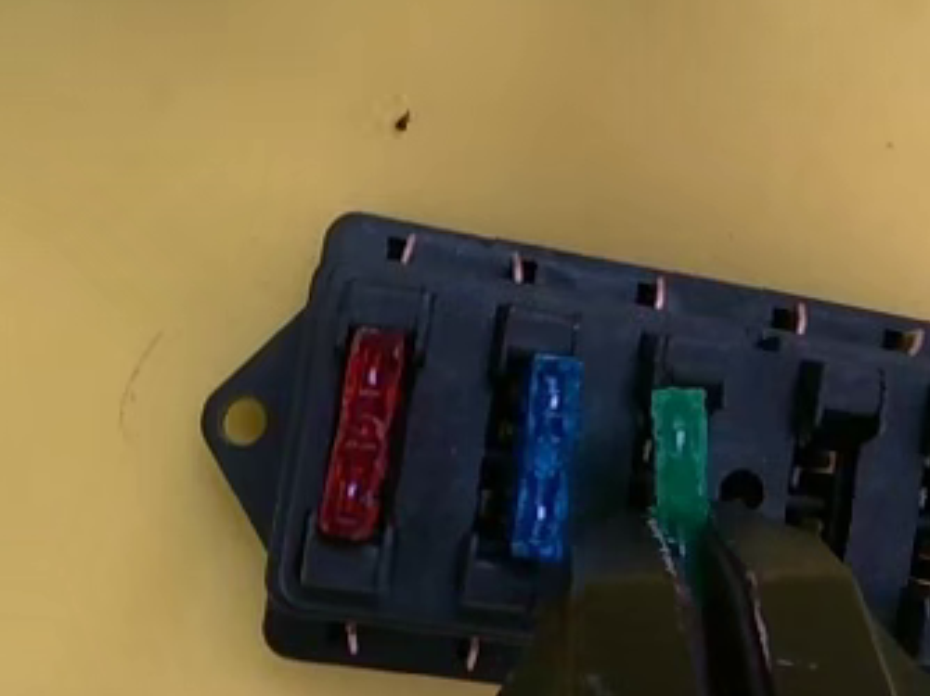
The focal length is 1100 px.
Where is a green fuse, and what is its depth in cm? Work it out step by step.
Position in the image: (680, 410)
Opposite edges: (678, 387), (682, 546)
Size in pixels = sqrt((682 - 678)^2 + (546 - 387)^2) = 159 px
Actual size: about 1.5 cm
Distance = focal length * actual size / size in pixels = 1100 * 1.5 / 159 = 10.4 cm
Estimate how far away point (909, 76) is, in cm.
14.4
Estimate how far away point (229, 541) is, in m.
0.128
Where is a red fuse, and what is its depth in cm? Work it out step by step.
Position in the image: (357, 466)
Opposite edges: (345, 537), (383, 329)
Size in pixels = sqrt((383 - 345)^2 + (537 - 329)^2) = 211 px
Actual size: about 2.1 cm
Distance = focal length * actual size / size in pixels = 1100 * 2.1 / 211 = 10.9 cm
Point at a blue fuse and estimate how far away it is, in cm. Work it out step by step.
Position in the image: (549, 396)
Opposite edges: (535, 557), (554, 358)
Size in pixels = sqrt((554 - 535)^2 + (557 - 358)^2) = 200 px
Actual size: about 2.0 cm
Distance = focal length * actual size / size in pixels = 1100 * 2.0 / 200 = 11.0 cm
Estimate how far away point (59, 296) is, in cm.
12.4
